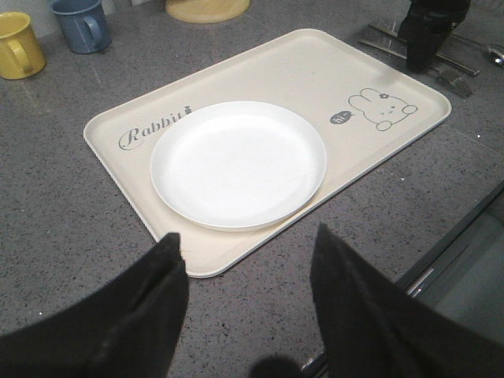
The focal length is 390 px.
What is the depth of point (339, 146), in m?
0.431
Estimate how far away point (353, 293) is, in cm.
8.8
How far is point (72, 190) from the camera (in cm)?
40.7
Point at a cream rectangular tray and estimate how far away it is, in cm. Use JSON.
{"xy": [368, 109], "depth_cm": 47.0}
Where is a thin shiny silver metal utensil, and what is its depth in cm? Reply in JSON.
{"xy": [442, 57], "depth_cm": 53.5}
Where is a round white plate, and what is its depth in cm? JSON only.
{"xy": [239, 164], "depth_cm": 41.4}
